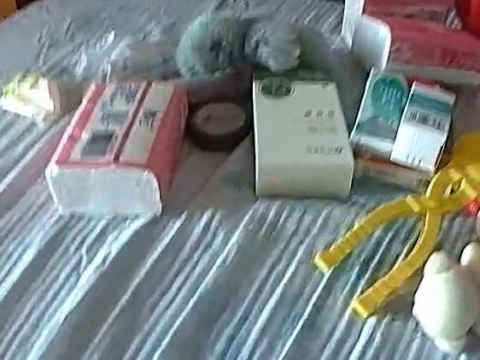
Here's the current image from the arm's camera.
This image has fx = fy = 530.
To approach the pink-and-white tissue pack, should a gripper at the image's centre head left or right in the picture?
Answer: left
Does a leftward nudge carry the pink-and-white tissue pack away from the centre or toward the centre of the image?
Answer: away from the centre
